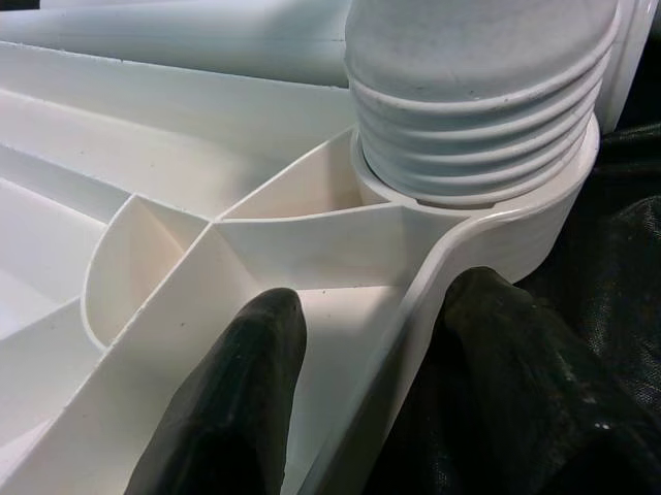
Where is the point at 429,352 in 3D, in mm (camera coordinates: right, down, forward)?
(24, 26, 104)

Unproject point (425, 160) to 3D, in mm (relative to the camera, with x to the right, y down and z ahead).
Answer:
(19, -18, 87)

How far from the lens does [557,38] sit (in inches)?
2.69

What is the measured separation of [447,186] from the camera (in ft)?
0.294

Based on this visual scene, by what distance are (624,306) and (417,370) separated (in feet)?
0.178

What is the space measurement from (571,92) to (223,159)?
14.6cm

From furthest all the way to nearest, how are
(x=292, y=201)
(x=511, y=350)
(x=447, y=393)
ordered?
(x=292, y=201) > (x=447, y=393) > (x=511, y=350)

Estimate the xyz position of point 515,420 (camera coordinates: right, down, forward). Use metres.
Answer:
(0.027, 0.025, 0.062)

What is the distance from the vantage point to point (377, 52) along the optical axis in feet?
0.255

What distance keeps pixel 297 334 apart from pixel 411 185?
42 millimetres

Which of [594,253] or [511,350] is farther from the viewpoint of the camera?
[594,253]

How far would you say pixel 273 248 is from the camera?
0.130 meters

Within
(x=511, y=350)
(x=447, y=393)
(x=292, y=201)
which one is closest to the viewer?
(x=511, y=350)

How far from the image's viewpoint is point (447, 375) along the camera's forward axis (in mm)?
100

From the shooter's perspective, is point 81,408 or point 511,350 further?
point 81,408

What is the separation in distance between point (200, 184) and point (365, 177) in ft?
0.331

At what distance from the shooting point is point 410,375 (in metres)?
0.098

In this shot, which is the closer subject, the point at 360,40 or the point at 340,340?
the point at 360,40

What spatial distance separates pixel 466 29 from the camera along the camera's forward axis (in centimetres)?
7.0

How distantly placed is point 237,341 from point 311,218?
48 millimetres

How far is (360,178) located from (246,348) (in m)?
0.059

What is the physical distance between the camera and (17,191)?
21.4cm

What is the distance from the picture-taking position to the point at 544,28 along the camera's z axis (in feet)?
0.222
